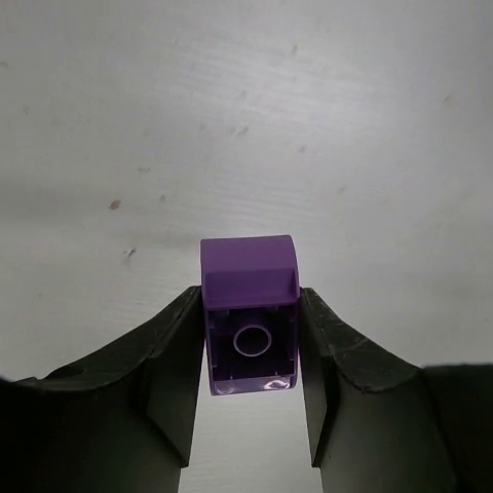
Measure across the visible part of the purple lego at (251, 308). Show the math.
Physical size ≈ 5.5 cm
Edges: (247, 239), (257, 390)
Apparent size = √((257 − 247)² + (390 − 239)²) = 151 px
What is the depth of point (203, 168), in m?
0.22
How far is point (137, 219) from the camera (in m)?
0.21
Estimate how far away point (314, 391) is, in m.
0.09
